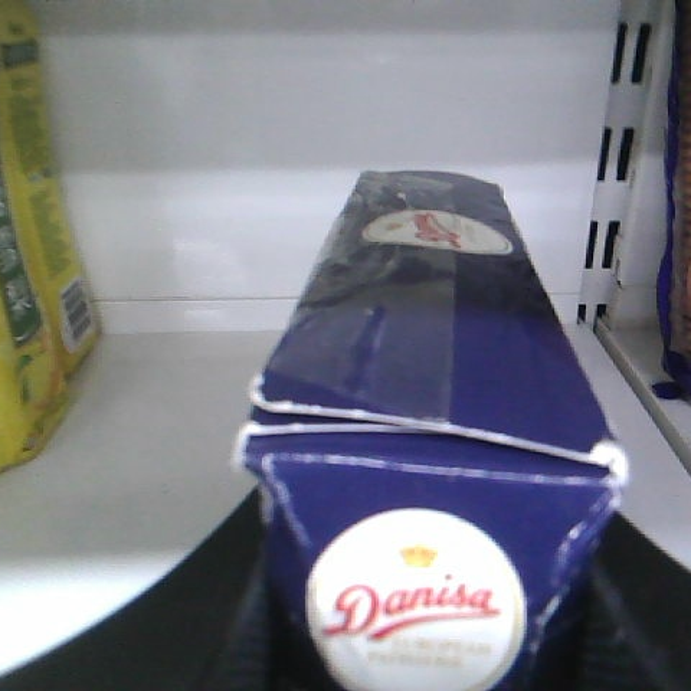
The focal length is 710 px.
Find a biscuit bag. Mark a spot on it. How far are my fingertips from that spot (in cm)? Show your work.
Where the fingertips would meet: at (414, 503), depth: about 12.0 cm
Biscuit bag: at (429, 446), depth: about 7.6 cm
Ahead = object depth - fingertip depth = 7.6 - 12.0 = -4.4 cm
Right of the fingertips: about 0.2 cm
Down from the fingertips: about -1.7 cm
Straight-line distance = sqrt(ahead^2 + right^2 + down^2) = sqrt((-4.4)^2 + 0.2^2 + (-1.7)^2) = 4.7 cm
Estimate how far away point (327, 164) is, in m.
0.360
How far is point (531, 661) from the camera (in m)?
0.081
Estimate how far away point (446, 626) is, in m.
0.079
